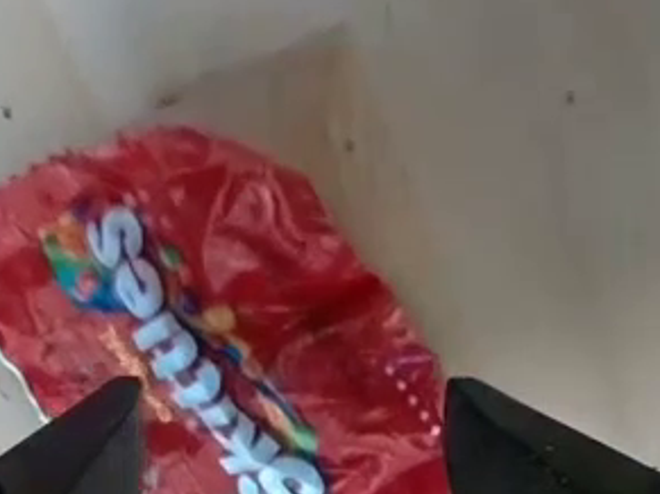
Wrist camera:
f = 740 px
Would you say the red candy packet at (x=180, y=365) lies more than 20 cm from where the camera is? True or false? False
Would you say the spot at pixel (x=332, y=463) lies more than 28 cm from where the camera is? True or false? False
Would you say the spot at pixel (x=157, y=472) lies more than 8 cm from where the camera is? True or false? True
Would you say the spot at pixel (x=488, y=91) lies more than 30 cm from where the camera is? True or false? False
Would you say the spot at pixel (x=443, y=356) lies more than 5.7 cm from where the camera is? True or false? True
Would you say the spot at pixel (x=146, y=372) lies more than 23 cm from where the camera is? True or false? False
